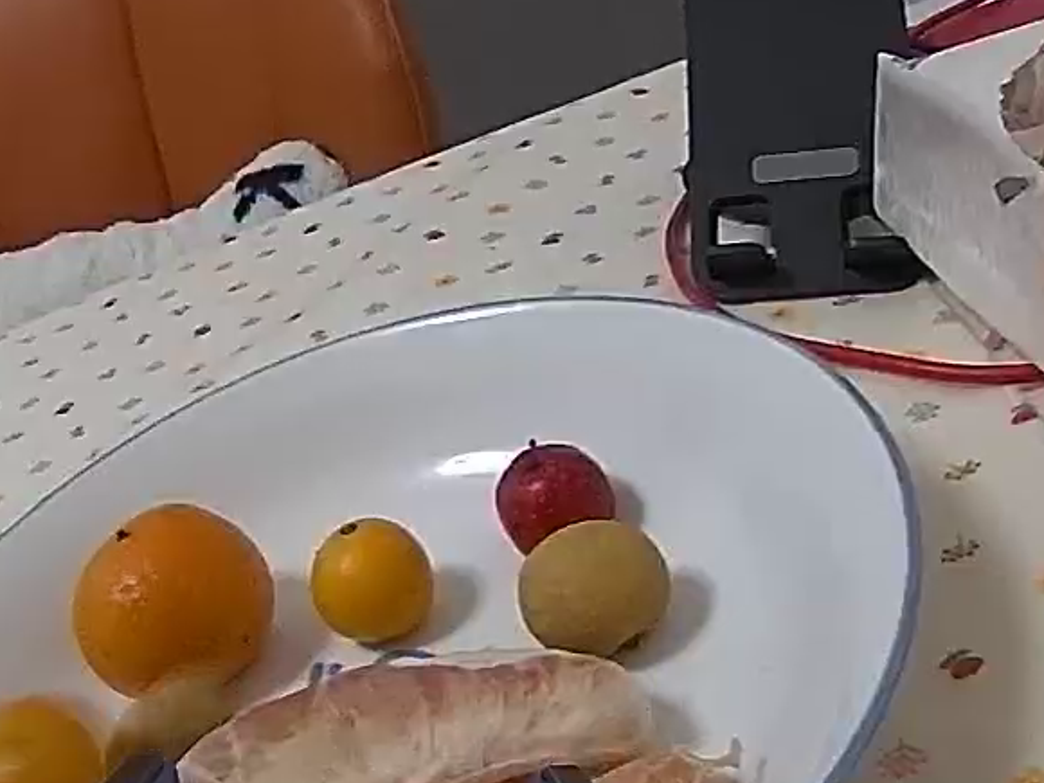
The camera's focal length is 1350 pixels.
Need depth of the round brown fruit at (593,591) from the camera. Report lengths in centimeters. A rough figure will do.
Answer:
24 cm
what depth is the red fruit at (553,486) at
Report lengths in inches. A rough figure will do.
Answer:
10 in
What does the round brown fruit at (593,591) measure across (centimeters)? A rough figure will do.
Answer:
3 cm
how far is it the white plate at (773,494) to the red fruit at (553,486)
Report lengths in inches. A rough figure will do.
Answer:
2 in
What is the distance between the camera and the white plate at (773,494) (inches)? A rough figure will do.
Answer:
9 in
